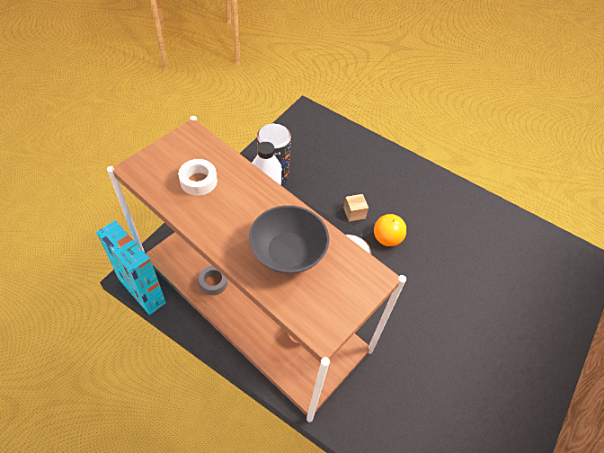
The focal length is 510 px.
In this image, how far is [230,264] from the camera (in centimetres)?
65.5

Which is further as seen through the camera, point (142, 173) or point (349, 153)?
point (349, 153)

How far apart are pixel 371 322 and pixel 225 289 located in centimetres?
26.6

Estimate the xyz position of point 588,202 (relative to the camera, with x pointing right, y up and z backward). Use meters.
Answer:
(1.337, 0.111, -2.338)

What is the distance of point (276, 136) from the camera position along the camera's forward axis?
97.6 centimetres

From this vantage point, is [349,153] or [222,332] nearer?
[222,332]

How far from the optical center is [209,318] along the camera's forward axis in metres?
0.865

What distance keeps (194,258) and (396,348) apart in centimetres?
39.6

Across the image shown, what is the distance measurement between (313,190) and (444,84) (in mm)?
1999

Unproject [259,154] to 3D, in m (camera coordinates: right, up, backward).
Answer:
(-0.074, 0.126, -0.880)

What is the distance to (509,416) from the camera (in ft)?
2.674

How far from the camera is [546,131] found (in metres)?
2.600

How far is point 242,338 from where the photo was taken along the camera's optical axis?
84.8 cm

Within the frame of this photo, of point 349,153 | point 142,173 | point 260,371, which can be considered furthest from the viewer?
point 349,153

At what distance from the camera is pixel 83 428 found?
1.651 m

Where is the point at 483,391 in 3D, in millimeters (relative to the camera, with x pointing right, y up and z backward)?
(301, -275, -836)

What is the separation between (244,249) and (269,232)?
4.0 cm

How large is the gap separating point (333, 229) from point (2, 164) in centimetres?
209.0

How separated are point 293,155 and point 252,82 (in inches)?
66.61

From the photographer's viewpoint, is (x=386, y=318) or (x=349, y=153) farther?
(x=349, y=153)

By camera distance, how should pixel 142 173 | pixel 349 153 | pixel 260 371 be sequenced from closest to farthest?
pixel 142 173, pixel 260 371, pixel 349 153

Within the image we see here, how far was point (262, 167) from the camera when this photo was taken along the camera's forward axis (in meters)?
0.897

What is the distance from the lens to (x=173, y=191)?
718 millimetres
